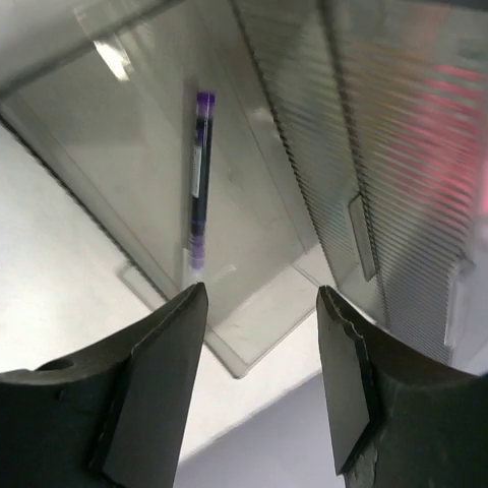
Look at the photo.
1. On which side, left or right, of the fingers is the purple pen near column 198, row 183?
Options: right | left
left
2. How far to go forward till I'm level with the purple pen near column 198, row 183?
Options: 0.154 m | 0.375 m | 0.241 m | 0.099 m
0.099 m
